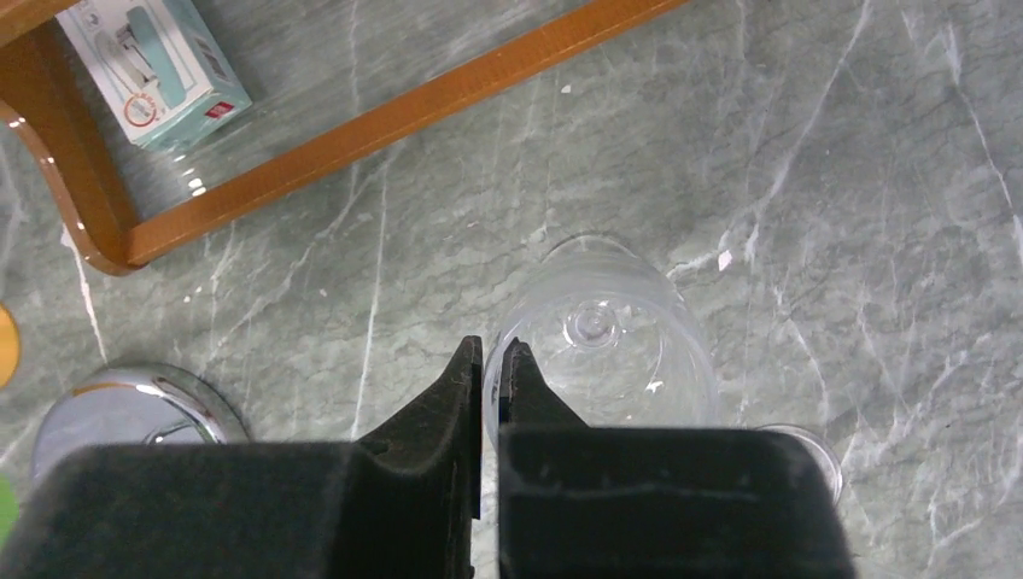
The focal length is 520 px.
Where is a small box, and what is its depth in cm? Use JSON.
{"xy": [147, 48], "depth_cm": 27.1}
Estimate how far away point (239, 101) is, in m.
0.291
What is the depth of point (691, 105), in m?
0.295
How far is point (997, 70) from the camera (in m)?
0.278
